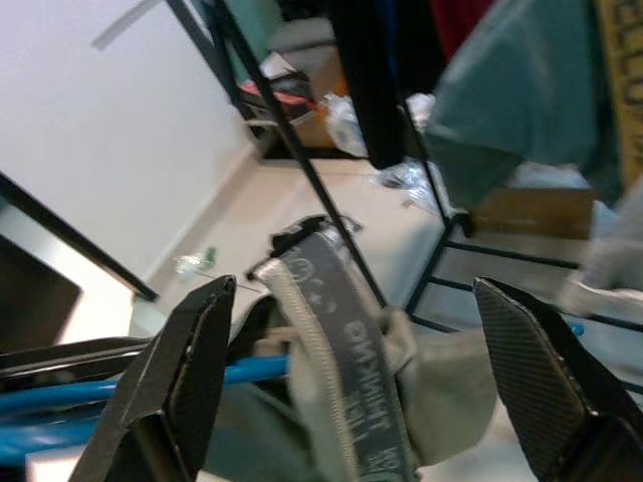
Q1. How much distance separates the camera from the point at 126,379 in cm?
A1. roughly 7.6 centimetres

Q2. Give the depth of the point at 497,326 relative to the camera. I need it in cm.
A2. roughly 10.0 centimetres

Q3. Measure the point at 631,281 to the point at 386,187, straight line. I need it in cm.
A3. roughly 110.7 centimetres

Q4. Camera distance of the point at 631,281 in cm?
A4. roughly 22.7 centimetres

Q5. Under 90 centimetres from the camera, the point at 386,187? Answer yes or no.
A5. no

